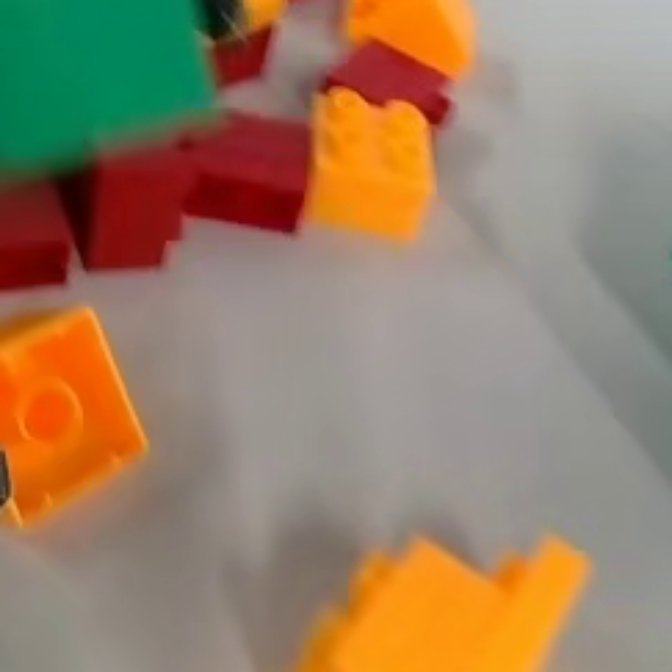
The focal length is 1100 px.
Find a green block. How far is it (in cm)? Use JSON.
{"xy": [45, 15], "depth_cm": 14.1}
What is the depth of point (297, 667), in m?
0.20
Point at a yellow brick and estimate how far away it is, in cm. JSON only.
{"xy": [369, 153], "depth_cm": 27.5}
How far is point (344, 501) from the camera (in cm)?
22.5
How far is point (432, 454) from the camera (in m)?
0.24
